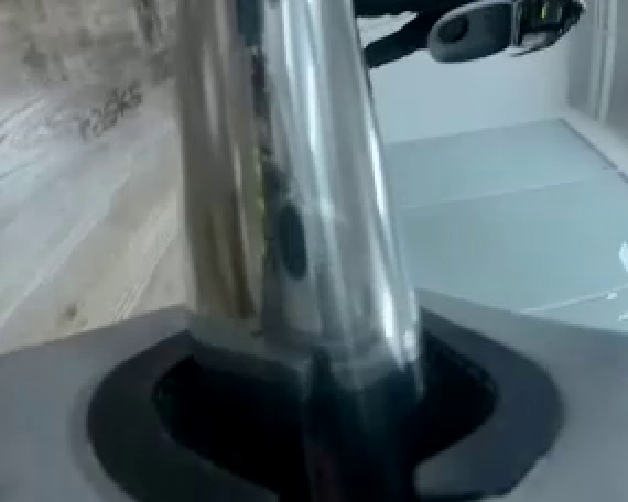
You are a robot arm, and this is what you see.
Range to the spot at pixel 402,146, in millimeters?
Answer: 3486
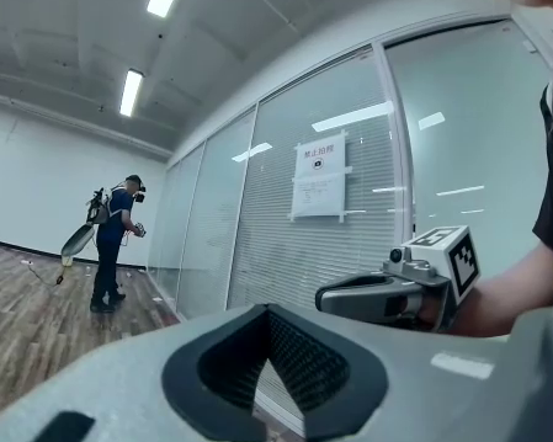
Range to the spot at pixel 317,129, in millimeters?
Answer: 1110
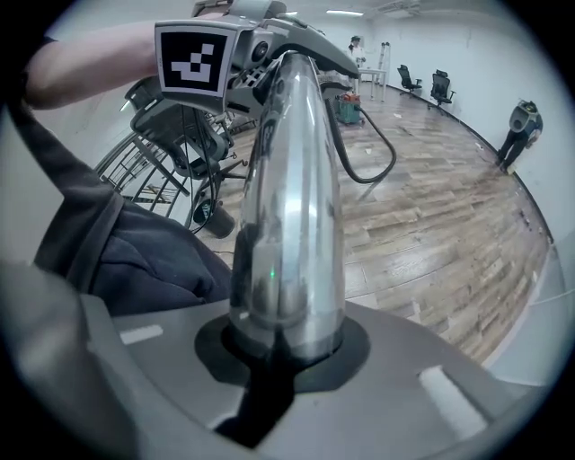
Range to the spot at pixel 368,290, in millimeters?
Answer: 689
